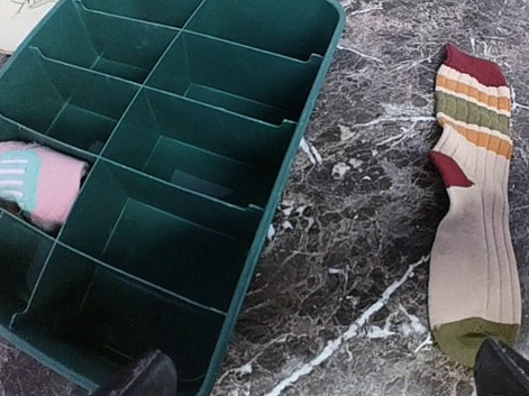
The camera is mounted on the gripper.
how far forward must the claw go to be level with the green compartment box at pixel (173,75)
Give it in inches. 9.0 in
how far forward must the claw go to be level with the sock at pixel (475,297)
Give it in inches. 5.6 in
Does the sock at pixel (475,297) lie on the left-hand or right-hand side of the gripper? Right
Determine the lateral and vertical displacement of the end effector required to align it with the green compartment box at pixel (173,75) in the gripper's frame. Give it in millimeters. Left by 119 mm and up by 37 mm
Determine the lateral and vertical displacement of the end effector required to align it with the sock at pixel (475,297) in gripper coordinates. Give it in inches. Right by 4.7 in and down by 4.5 in
